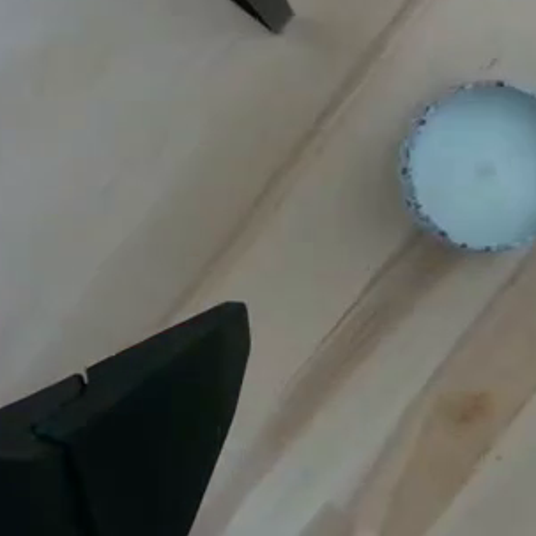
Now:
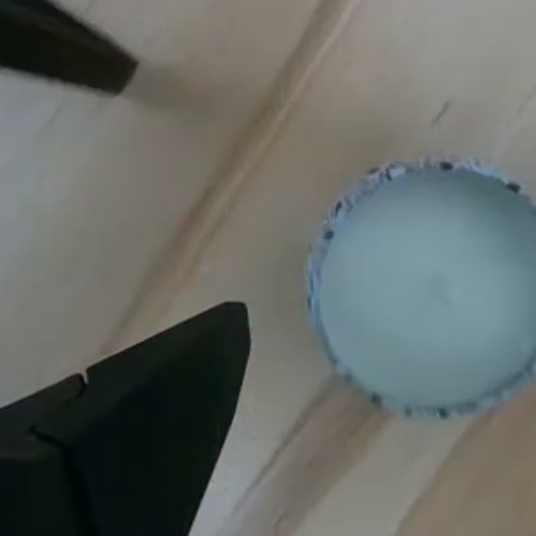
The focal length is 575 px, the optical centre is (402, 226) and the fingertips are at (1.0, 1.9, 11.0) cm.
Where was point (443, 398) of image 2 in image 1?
[487, 242]
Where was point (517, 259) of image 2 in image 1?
out of view
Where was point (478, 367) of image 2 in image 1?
[511, 217]
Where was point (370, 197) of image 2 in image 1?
[451, 100]
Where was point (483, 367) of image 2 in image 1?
[515, 220]
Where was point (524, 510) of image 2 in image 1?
[533, 355]
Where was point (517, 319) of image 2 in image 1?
out of view
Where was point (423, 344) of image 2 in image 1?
[477, 201]
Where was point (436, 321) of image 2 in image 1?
[486, 186]
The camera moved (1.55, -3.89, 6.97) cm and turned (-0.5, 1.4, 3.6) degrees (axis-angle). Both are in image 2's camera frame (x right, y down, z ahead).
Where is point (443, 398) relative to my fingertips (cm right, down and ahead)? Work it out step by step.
In image 1: (487, 242)
Lens distortion: small
With the camera's turn undone = (487, 242) rotated by (0.5, -1.4, -3.6) degrees = (473, 232)
Parallax in y = 232 - 398 = -166 px
Pixels from centre = 232 - 226 = 6 px
Depth = (focal length * move down - pixels from centre * move ahead) / parallax = (575 * (-3.89) - 6 * 6.97) / (-166) = (-2236.75 - 41.82) / (-166) = -2278.57 / (-166) = 13.7 cm
Right of the camera = (x - centre x) * depth / focal length = (443 - 402) * 13.7 / 575 = 1.0 cm
Down from the camera = (y - centre y) * depth / focal length = (398 - 226) * 13.7 / 575 = 4.1 cm
From the fingertips = (right, down, depth) - fingertips = (1.0, 4.1, 13.7) - (1.0, 1.9, 11.0) = (0.0, 2.2, 2.7) cm
Would the fingertips close on that exact spot? no
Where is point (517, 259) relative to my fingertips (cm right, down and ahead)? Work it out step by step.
In image 1: out of view, so can't triangulate
Depth by eye ~ 13.1 cm
Right of the camera = (x - centre x) * depth / focal length = (517 - 402) * 13.1 / 575 = 2.6 cm
Down from the camera = (y - centre y) * depth / focal length = (259 - 226) * 13.1 / 575 = 0.8 cm
From the fingertips = (right, down, depth) - fingertips = (2.6, 0.8, 13.1) - (1.0, 1.9, 11.0) = (1.6, -1.1, 2.1) cm
Would the fingertips close on that exact spot? no
